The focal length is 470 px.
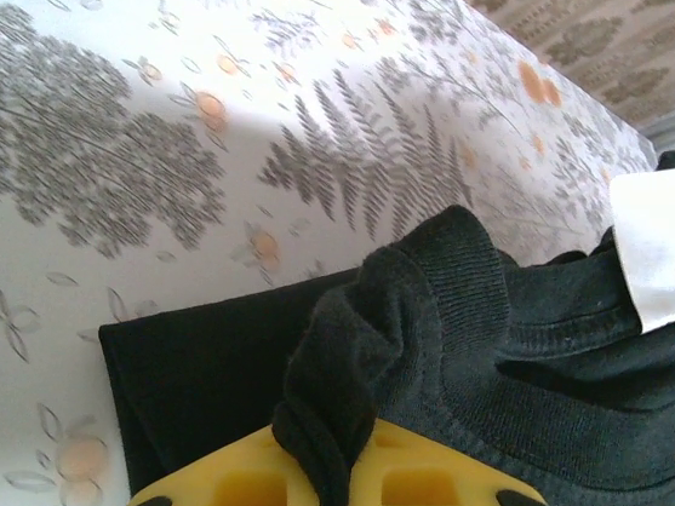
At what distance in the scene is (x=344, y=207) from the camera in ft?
0.733

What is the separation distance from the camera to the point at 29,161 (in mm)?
140

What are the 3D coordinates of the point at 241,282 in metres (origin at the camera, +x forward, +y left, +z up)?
(0.176, 0.036, -0.011)

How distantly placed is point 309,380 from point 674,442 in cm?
14.6

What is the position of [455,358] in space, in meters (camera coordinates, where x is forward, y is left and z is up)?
(0.104, -0.026, -0.023)

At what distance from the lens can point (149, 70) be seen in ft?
0.576

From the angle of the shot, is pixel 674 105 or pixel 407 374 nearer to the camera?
pixel 407 374

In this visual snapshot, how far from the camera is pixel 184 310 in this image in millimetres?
156

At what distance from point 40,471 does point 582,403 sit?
0.499 ft

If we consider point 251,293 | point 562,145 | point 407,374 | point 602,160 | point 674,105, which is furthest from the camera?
point 674,105

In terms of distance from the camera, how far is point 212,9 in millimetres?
205

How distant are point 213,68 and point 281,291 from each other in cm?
9.7

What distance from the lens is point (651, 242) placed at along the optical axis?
0.147 m

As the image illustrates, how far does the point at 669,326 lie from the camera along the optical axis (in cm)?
14.9

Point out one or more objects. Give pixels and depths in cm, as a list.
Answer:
- small white tag [659, 249]: 14.7 cm

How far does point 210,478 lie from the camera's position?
0.068 m

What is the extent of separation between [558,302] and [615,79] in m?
0.532

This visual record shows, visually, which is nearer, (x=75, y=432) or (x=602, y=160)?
(x=75, y=432)
